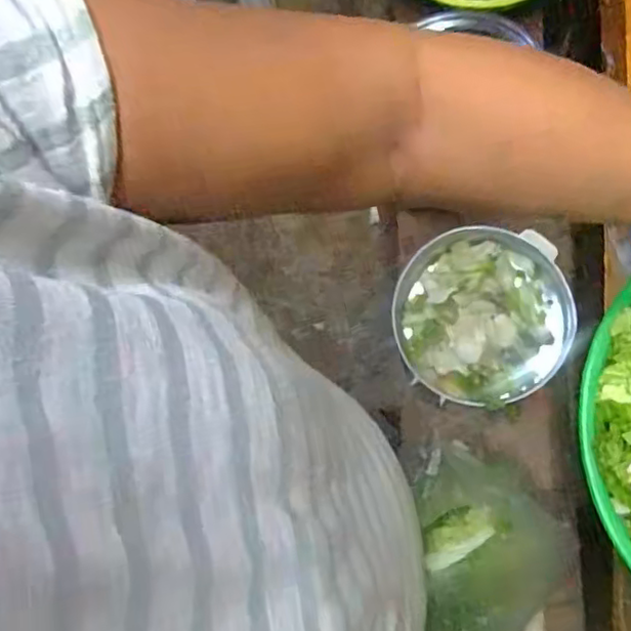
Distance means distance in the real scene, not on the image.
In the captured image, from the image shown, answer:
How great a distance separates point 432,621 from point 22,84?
658mm

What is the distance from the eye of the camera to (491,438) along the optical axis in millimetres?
864

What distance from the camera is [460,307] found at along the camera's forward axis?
2.737 feet

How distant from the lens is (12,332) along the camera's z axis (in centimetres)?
17.6

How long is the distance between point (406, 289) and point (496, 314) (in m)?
0.159

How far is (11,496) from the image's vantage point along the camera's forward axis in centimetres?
17.2

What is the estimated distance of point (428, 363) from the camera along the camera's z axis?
86.2cm

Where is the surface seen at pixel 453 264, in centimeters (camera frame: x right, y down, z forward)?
(20.3, -6.9, 89.7)

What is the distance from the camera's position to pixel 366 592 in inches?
9.87

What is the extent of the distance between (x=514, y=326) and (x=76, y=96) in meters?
0.723

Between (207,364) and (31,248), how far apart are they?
55 mm

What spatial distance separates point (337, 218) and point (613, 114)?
1.114 meters

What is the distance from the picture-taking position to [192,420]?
0.671 ft

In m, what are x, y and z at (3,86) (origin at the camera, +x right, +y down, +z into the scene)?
(-0.071, -0.055, 0.183)

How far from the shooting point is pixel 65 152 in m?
0.197

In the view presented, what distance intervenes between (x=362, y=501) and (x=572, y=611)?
647mm

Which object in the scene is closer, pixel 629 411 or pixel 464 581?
pixel 629 411

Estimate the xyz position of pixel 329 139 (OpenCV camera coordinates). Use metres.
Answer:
(0.011, -0.076, 0.293)

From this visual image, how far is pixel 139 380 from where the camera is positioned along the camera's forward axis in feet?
0.643
